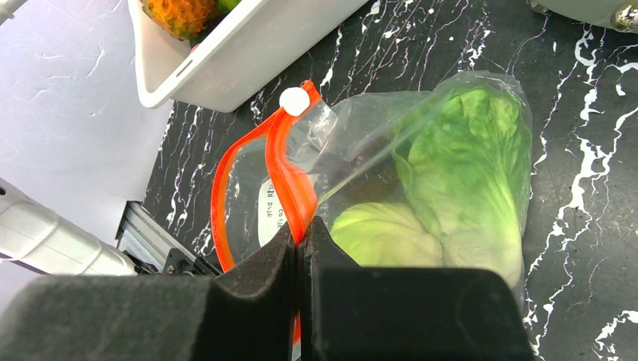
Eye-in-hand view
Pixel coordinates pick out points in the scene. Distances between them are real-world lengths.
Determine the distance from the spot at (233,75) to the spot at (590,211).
roughly 44.3 cm
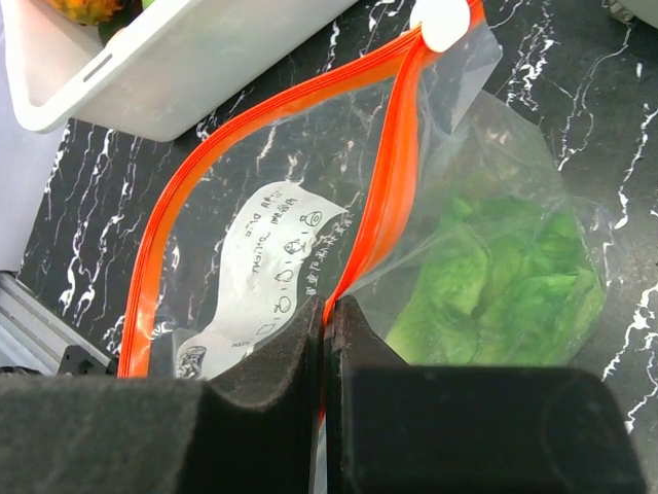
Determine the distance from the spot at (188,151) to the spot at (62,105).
roughly 14.5 cm
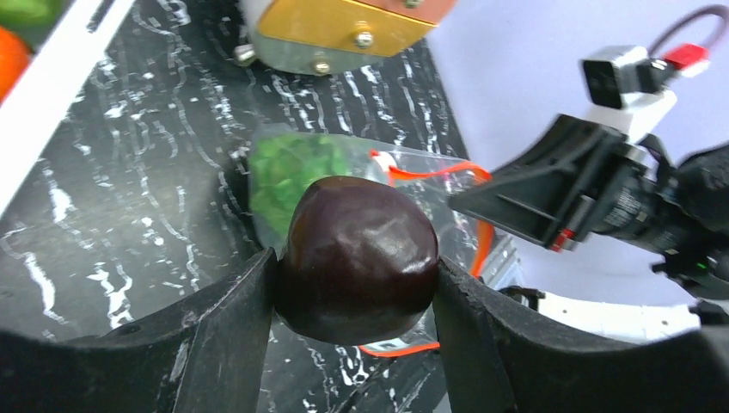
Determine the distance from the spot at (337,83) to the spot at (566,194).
roughly 39.8 cm
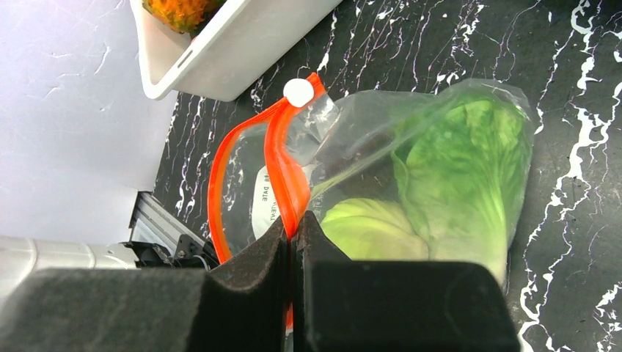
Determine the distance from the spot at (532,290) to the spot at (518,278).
roughly 1.4 cm
